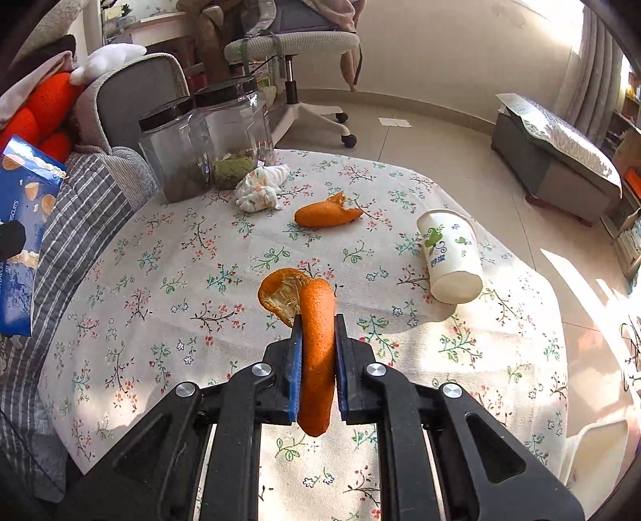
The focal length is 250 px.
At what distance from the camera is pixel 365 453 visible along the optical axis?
0.477 ft

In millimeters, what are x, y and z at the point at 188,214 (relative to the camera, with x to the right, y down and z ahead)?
(-196, -71, 326)

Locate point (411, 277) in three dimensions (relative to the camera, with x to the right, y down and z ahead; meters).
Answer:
(0.093, 0.015, 0.242)

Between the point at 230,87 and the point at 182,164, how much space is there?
0.466ft

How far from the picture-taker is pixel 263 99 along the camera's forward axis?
300 millimetres

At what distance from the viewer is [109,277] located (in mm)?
256

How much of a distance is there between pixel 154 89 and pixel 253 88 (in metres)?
0.249

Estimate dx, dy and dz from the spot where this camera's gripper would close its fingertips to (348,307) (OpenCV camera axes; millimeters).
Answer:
(25, 6, 99)

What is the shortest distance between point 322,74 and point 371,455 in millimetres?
1832

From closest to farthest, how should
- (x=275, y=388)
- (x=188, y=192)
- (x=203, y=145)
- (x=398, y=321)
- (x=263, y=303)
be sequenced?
(x=275, y=388) < (x=263, y=303) < (x=398, y=321) < (x=203, y=145) < (x=188, y=192)

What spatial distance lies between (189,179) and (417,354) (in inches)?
15.26

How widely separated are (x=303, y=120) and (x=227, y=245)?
36.31 inches

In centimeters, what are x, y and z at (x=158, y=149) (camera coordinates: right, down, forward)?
(-23.9, -16.6, 28.0)

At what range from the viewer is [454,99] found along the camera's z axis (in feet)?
3.734

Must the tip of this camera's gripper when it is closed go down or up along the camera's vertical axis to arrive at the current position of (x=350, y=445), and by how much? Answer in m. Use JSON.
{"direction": "down", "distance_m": 0.105}

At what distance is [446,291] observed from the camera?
0.206m

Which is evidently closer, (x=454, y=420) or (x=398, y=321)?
(x=454, y=420)

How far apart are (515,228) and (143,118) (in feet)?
3.375

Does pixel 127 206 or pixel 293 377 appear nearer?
pixel 293 377

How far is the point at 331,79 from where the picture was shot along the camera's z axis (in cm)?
133.4

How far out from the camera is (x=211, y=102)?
0.248 meters

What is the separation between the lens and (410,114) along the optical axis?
1.272 meters

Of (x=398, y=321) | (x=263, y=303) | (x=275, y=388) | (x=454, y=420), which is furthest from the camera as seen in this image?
(x=398, y=321)

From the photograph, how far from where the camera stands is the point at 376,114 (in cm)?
124.4

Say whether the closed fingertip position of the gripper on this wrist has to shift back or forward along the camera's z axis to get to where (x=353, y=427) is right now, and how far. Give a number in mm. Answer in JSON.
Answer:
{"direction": "forward", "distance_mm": 31}

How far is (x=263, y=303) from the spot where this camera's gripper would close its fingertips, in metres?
0.039

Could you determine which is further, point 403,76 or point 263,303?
point 403,76
